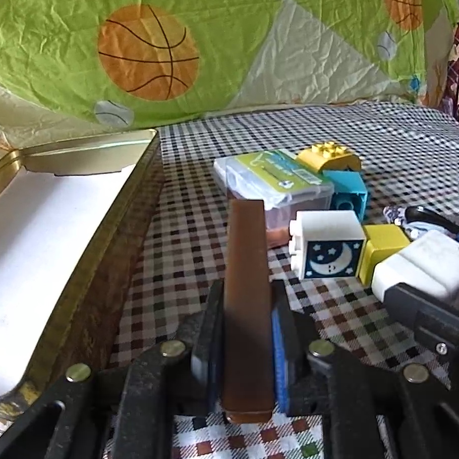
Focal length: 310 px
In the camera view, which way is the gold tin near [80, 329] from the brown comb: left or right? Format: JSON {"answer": "left"}
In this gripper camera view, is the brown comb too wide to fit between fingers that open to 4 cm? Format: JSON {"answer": false}
